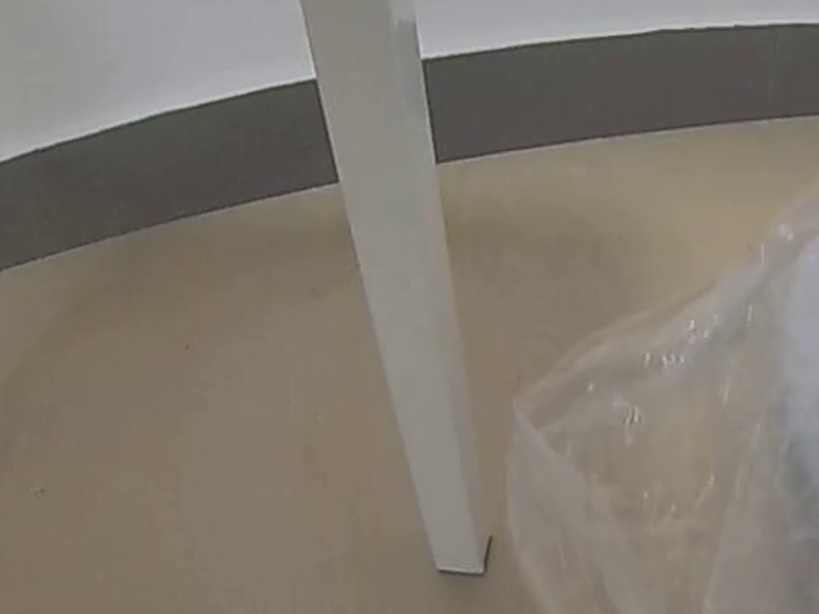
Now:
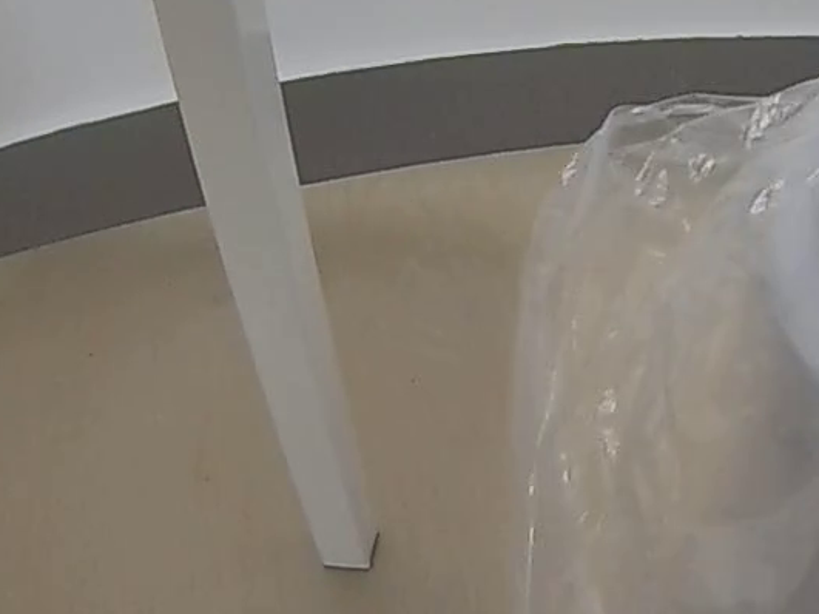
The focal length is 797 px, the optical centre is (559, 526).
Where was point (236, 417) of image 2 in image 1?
[341, 414]
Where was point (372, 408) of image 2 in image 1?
[479, 406]
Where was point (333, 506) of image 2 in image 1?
[451, 506]
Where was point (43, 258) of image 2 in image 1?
[133, 245]
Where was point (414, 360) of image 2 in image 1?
[519, 357]
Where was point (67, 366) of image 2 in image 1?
[164, 358]
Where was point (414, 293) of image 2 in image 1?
[515, 288]
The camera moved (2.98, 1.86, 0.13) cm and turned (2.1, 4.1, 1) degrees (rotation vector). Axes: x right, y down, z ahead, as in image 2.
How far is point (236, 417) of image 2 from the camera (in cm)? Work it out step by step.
Match in image 1: (341, 414)
Lens distortion: too large to triangulate
Depth by eye ≈ 46.8 cm
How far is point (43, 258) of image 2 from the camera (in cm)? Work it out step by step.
Match in image 1: (133, 245)
Lens distortion: too large to triangulate
Depth by eye ≈ 57.3 cm
